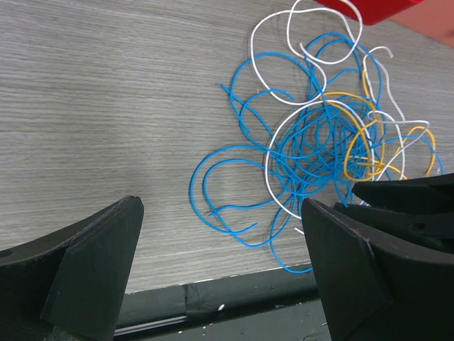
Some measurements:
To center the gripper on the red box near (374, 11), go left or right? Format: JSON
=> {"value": "right"}
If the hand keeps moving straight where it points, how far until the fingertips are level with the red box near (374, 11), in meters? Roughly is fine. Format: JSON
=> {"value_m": 0.22}
